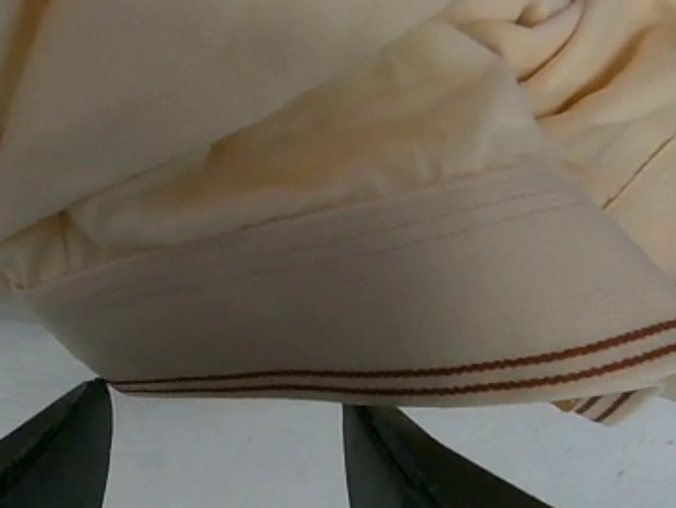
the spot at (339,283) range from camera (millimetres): 106
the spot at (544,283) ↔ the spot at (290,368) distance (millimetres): 39
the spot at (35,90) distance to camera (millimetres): 93
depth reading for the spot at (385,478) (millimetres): 108
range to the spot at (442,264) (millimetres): 104
